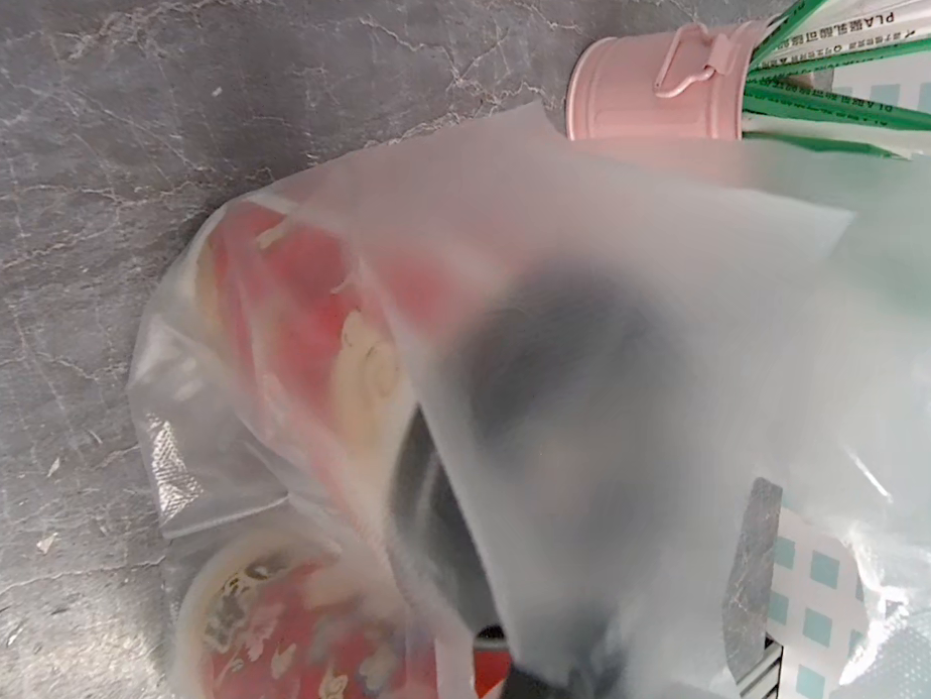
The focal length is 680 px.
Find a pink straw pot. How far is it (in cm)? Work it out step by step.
Pixel: (654, 87)
Edge pixels: (667, 32), (667, 137)
Size in the image = 137 - 32 = 105 px
Actual size ≈ 5.6 cm
Depth = focal length · actual size / size in the image = 680 · 5.6 / 105 = 36.3 cm
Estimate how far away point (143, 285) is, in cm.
24.2
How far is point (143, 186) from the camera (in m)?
0.24
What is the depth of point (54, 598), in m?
0.23
